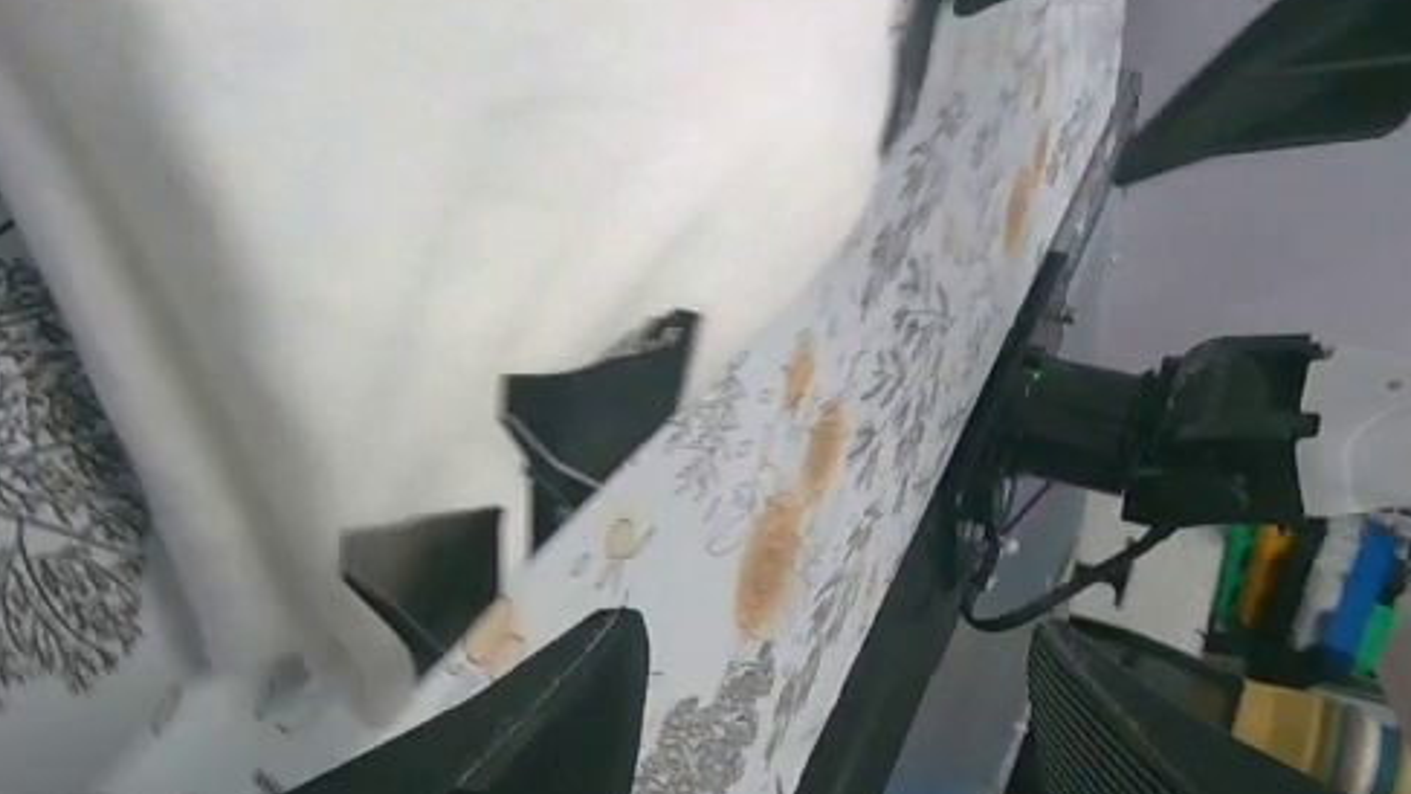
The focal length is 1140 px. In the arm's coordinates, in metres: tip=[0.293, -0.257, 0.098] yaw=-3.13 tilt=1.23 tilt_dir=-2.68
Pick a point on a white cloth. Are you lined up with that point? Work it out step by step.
White cloth: at (369, 99)
Where the gripper would land, going straight down: (510, 568)
Offset right in the image ~ -0.024 m
Offset up in the image ~ 0.067 m
Image right, in the arm's axes = (cos(yaw), sin(yaw)) = (cos(-3.13), sin(-3.13)) = (-1.000, -0.012)
Image up, in the arm's axes = (-sin(yaw), cos(yaw)) = (0.012, -1.000)
Move = offset right * image right + offset up * image up = -0.024 * (-1.000, -0.012) + 0.067 * (0.012, -1.000) = (0.025, -0.067) m
New position = tip + move = (0.293, -0.257) + (0.025, -0.067) = (0.318, -0.324) m
Length of the move = sqrt(0.025**2 + (-0.067)**2) = 0.072 m
Lined up (within 0.02 m)? 0.072 >= 0.02, so no
